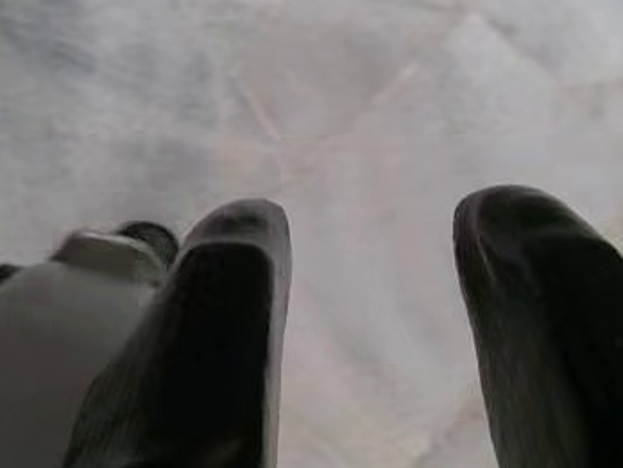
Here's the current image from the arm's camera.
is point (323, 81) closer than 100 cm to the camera yep
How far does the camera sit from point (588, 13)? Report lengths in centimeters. 68.1 cm
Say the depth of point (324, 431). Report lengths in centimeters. 67.0 cm
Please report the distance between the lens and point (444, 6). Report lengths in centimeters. 65.2 cm
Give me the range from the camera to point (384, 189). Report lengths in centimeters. 65.7 cm
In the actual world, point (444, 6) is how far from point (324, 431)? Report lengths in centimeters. 40.1 cm
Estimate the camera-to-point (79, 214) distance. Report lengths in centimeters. 60.5 cm
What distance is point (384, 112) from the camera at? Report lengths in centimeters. 65.1 cm
